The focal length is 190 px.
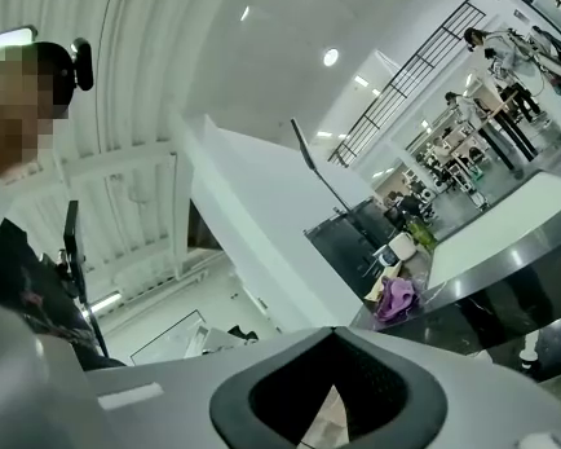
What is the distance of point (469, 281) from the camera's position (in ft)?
0.796

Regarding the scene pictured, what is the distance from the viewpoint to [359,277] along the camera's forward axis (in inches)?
54.04

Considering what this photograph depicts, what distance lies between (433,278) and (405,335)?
0.163 metres

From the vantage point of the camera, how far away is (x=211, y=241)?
3653mm

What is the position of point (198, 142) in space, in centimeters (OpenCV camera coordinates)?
(-59.0, -56.2, 134.7)

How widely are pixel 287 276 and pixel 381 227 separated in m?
1.535

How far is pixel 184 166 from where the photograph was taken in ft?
6.355

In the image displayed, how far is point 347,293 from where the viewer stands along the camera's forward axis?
1077 millimetres

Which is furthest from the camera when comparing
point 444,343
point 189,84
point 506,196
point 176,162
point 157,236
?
point 157,236

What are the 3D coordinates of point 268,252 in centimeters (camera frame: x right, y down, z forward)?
(-7.3, 16.2, 114.2)

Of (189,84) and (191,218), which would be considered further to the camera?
(191,218)

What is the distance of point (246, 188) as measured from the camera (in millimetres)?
1267

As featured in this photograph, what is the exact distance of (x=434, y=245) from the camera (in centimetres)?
55.3

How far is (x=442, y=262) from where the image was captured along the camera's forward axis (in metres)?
0.410

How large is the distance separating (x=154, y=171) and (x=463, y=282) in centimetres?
255.8

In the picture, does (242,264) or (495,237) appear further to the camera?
(242,264)

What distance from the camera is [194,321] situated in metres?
2.747

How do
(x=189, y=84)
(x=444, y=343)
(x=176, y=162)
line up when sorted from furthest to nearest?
(x=176, y=162) > (x=189, y=84) > (x=444, y=343)

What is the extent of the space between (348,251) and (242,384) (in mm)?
1553

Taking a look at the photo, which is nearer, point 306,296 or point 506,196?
point 506,196

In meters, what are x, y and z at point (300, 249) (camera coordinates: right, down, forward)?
(0.115, 0.144, 1.147)

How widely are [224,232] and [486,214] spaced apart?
2.057m

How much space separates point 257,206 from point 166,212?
1985mm
